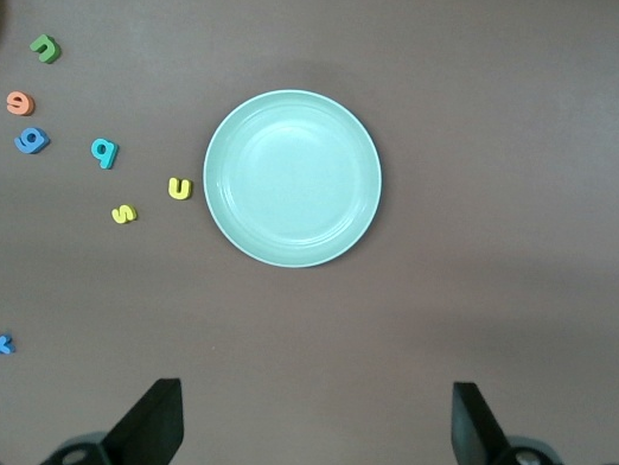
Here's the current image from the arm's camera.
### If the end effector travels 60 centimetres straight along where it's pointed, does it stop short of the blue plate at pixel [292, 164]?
no

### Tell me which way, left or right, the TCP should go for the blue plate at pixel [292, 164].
left

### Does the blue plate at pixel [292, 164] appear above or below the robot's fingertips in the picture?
above

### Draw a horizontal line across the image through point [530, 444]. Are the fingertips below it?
no

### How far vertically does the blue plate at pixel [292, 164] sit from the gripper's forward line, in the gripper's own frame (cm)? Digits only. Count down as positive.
-8.6

